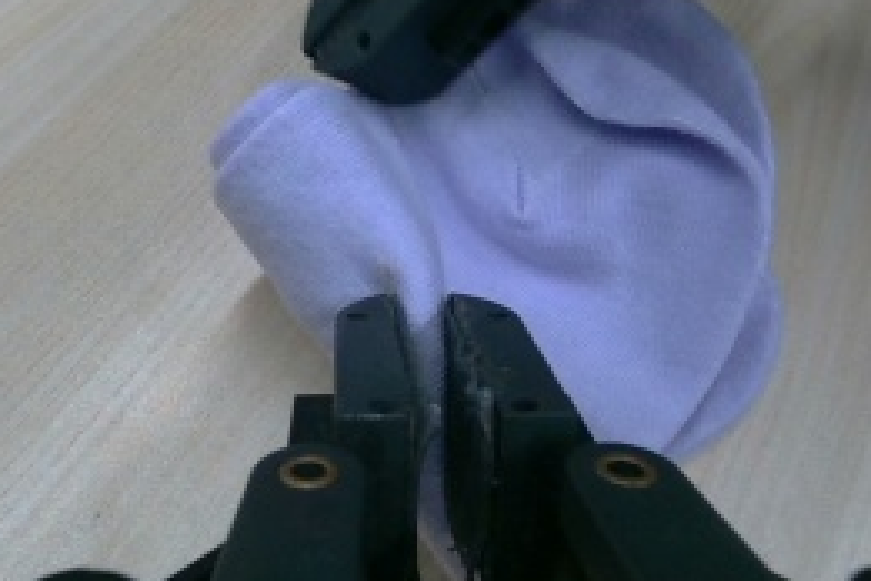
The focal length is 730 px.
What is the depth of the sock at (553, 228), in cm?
11.5
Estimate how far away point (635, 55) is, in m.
0.118
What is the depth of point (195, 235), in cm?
14.4
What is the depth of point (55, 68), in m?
0.158
